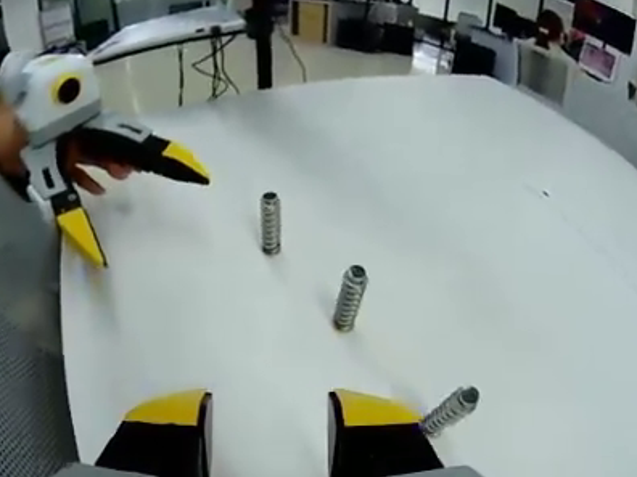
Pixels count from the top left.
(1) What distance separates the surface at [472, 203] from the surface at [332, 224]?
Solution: 18.5 cm.
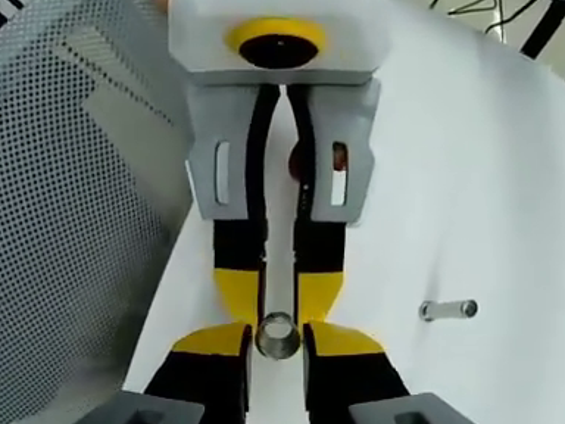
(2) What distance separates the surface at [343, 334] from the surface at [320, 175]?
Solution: 6.5 cm.
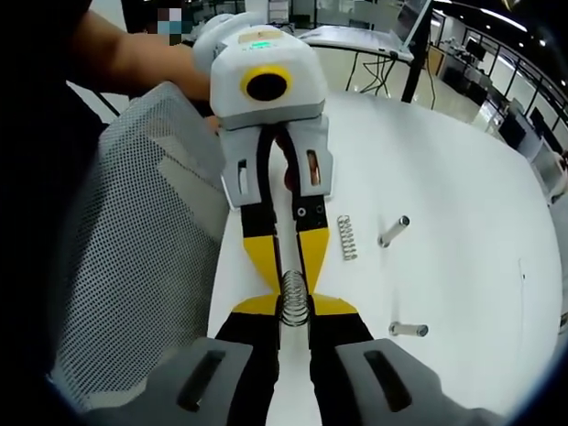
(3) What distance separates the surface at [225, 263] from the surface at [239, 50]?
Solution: 21.0 cm.
